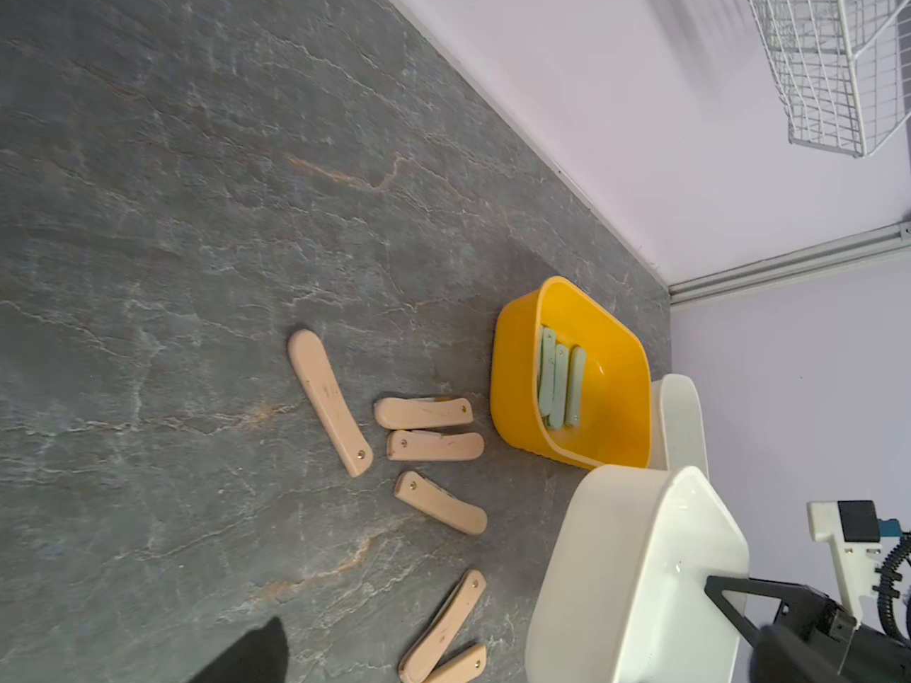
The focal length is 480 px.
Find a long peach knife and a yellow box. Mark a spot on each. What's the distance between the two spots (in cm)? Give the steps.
Long peach knife: at (311, 364), depth ≈ 31.6 cm
Yellow box: at (613, 434), depth ≈ 59.8 cm
Difference in the image plane ≈ 27.4 cm
Depth difference = 59.8 - 31.6 = 28.2 cm
Total distance = √(difference in the image plane² + depth difference²) = √(27.4² + 28.2²) = 39.3 cm
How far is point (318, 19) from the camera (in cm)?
36.5
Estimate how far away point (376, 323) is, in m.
0.372
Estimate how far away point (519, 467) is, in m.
0.486
